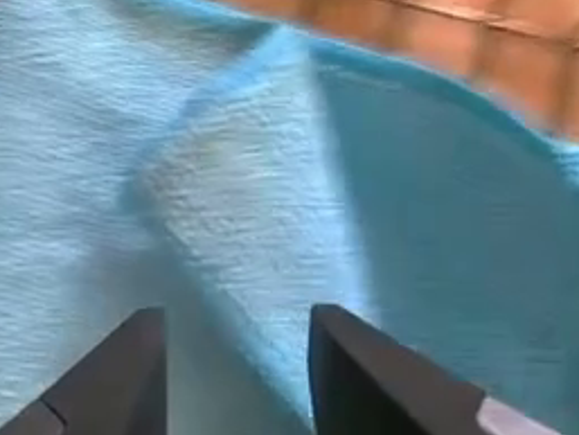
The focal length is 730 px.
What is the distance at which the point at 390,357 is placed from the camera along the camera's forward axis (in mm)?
89

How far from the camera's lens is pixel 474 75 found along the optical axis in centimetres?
21.8

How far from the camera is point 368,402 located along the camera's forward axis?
84 mm

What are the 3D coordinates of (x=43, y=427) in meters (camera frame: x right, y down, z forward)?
(-0.023, 0.019, 0.065)

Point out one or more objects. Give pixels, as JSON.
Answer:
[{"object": "folded teal blue microfiber towel", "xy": [190, 255]}]

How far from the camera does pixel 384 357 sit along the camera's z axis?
8.8 cm

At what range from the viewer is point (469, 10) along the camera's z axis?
0.714 ft

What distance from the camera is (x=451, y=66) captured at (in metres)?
0.22

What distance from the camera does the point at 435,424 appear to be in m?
0.07

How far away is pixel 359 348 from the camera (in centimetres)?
9.1
